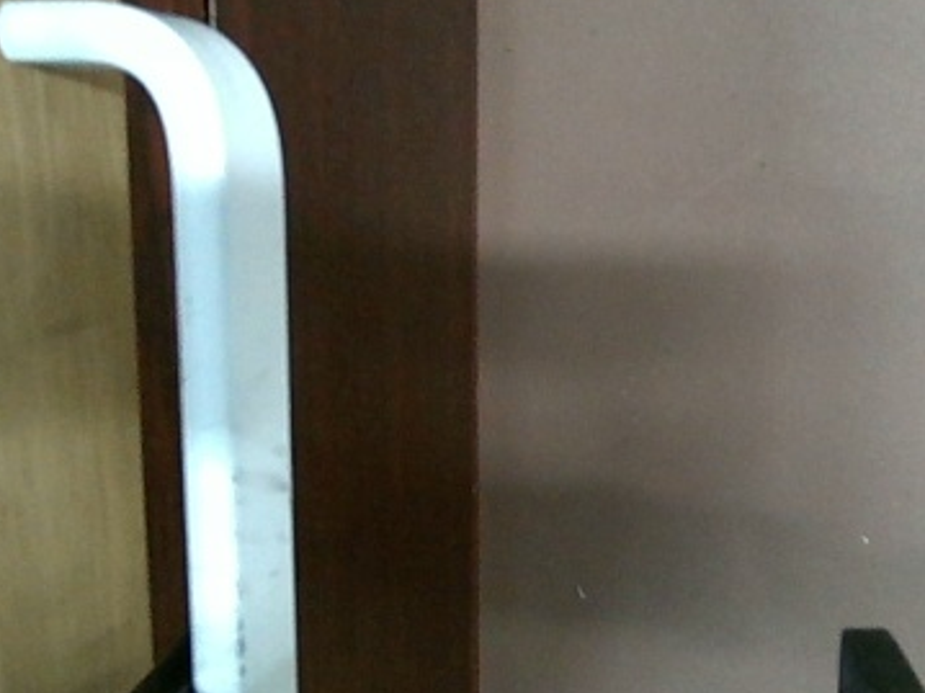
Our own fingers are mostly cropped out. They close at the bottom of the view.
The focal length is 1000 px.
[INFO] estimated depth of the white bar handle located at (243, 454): 119 mm
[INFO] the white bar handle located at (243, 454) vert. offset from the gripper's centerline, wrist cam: up 48 mm
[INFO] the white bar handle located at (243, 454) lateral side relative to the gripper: left
